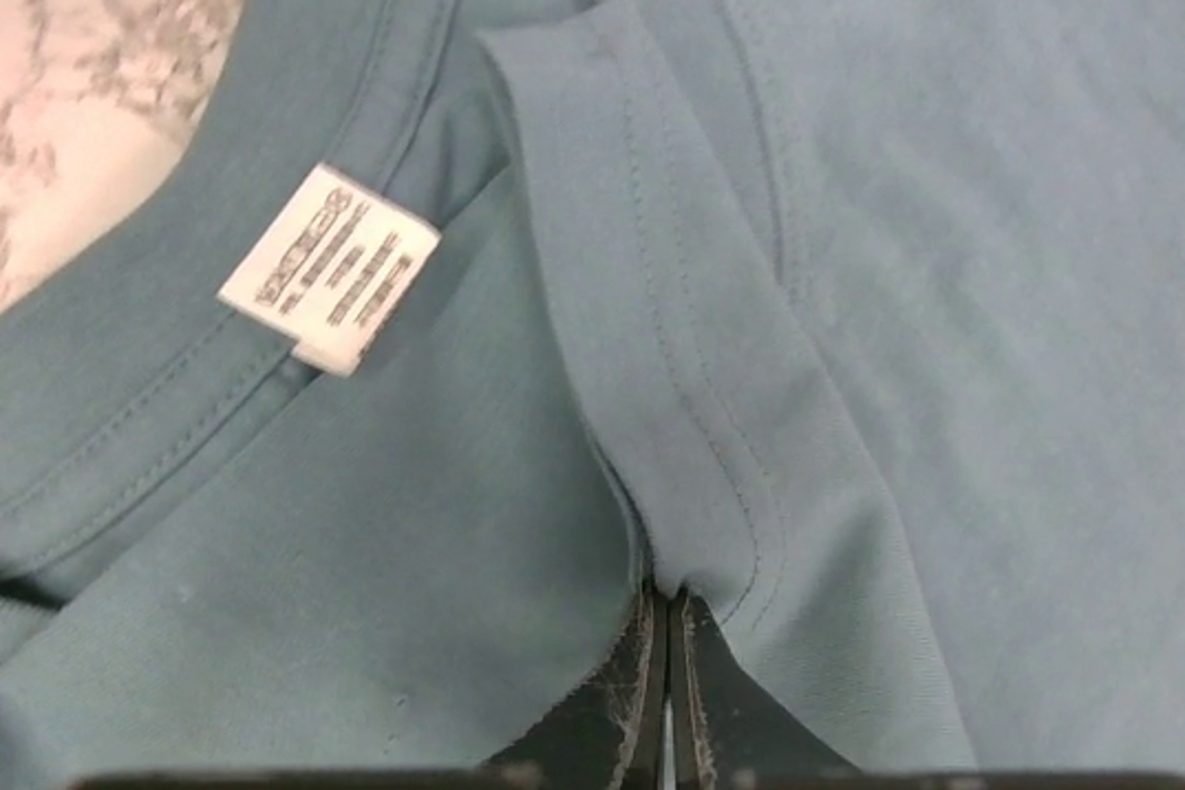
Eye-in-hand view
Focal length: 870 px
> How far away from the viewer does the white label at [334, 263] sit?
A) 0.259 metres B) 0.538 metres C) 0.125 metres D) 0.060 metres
C
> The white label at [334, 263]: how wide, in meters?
0.020 metres
